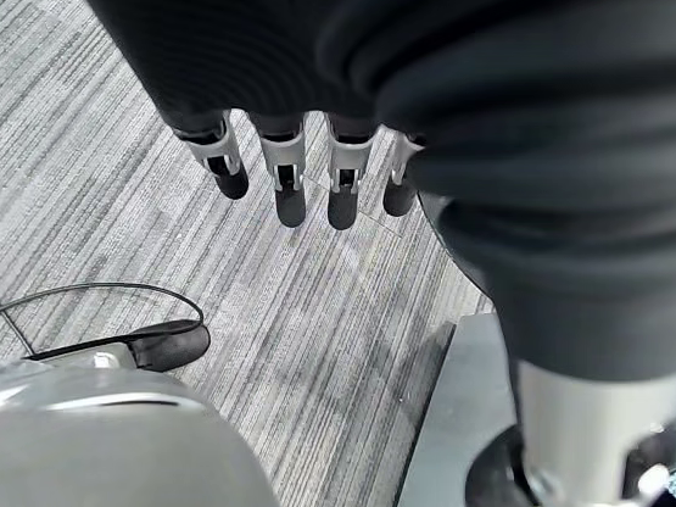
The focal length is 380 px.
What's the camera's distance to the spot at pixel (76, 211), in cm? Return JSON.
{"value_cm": 48.1}

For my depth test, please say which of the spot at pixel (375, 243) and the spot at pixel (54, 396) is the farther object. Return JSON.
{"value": "spot at pixel (375, 243)"}

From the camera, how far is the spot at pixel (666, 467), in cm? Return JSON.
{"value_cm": 7.4}

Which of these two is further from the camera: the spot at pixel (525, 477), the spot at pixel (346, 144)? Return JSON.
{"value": "spot at pixel (346, 144)"}

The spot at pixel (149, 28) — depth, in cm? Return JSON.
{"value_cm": 6.8}

